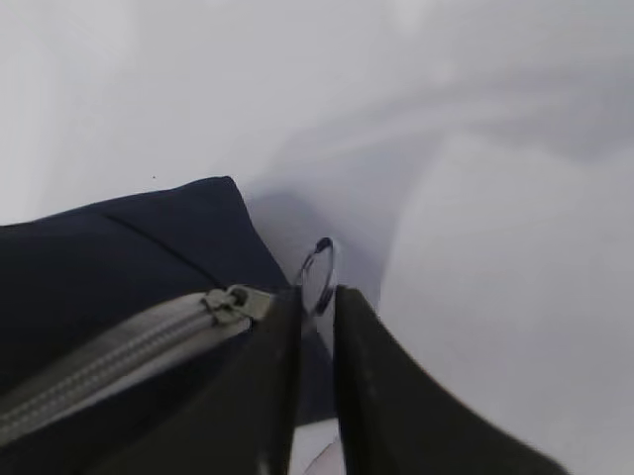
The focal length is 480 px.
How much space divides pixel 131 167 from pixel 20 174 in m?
0.104

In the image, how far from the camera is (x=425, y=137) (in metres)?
0.244

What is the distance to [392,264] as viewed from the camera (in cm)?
23.6

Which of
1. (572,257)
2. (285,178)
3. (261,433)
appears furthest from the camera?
(285,178)

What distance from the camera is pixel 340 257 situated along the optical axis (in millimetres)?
248

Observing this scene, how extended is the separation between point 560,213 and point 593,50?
0.072m

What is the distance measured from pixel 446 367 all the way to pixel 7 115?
1.206 feet

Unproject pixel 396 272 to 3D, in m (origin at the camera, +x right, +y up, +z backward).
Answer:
(0.038, -0.026, -0.235)

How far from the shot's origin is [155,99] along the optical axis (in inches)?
12.52

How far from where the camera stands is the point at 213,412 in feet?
0.228

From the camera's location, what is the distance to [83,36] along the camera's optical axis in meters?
0.357

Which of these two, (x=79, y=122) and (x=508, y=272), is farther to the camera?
(x=79, y=122)

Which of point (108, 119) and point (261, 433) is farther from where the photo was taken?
point (108, 119)

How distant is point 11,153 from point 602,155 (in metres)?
0.385

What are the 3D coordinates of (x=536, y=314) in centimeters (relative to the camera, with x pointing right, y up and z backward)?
(9.2, -4.0, -20.7)

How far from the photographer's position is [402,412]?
0.069 metres

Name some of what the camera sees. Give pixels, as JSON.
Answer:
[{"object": "slider", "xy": [236, 298]}]

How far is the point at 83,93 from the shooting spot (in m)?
0.346
